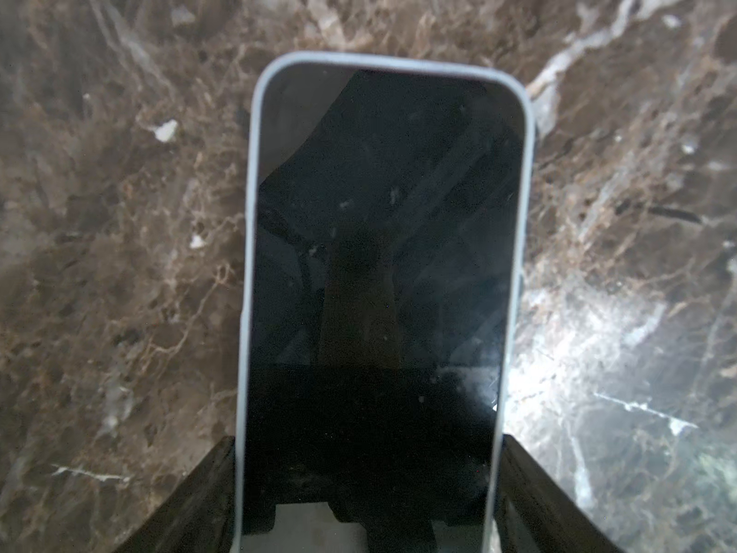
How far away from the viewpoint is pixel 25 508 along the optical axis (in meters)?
0.10

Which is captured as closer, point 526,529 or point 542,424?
point 526,529

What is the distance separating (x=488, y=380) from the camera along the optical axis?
0.09 m

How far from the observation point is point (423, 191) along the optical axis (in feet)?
0.28

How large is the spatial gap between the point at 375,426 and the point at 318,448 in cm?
1.8

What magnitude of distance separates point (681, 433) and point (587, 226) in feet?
0.22

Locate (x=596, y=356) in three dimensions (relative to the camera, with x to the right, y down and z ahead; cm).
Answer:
(7.0, 2.3, 9.6)

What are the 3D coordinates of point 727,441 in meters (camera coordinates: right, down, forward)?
(0.113, 0.048, 0.098)

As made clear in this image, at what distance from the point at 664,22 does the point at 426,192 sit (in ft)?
0.27

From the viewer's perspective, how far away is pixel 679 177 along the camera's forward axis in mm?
92

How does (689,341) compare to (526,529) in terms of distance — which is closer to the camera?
(526,529)

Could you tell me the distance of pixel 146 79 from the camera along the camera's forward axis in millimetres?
89

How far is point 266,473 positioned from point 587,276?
0.11 m

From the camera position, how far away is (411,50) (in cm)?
8.9

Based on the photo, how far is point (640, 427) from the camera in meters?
0.10

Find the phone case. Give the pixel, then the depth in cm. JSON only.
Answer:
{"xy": [387, 62], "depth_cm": 8.5}

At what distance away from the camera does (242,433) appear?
0.288ft
